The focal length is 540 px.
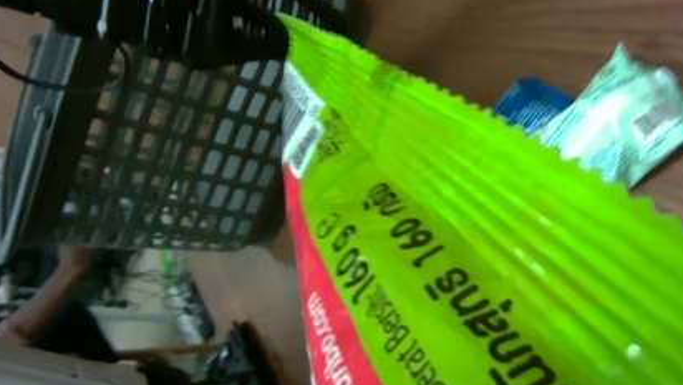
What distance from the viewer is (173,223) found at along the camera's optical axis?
59.3cm

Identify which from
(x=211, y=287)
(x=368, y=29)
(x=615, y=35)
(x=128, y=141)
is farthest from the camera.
(x=211, y=287)

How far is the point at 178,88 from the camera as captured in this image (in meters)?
0.526

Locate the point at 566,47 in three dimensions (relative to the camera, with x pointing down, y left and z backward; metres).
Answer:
(-0.110, -0.171, -0.402)

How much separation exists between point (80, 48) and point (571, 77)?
1.256 feet

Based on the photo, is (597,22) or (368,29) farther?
(368,29)

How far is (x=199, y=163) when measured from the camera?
0.575m

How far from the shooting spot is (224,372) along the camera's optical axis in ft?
2.040

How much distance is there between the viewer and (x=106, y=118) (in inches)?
19.75

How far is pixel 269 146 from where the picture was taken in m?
0.609

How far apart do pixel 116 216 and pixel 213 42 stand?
0.337 meters

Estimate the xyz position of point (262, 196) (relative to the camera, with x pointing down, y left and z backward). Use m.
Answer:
(0.006, 0.090, -0.637)

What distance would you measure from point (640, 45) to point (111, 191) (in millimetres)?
474

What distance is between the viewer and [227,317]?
28.85 inches

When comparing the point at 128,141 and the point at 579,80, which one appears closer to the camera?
the point at 579,80

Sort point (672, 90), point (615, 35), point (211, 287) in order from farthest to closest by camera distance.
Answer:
point (211, 287), point (615, 35), point (672, 90)

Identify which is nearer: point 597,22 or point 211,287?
point 597,22

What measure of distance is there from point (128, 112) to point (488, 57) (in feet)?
1.073

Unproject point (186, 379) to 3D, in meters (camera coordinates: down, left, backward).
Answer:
(0.174, 0.144, -0.504)

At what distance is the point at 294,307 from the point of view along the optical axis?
61.0cm

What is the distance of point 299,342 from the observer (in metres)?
0.586

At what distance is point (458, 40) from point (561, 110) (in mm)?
161

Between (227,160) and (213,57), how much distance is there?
0.315m
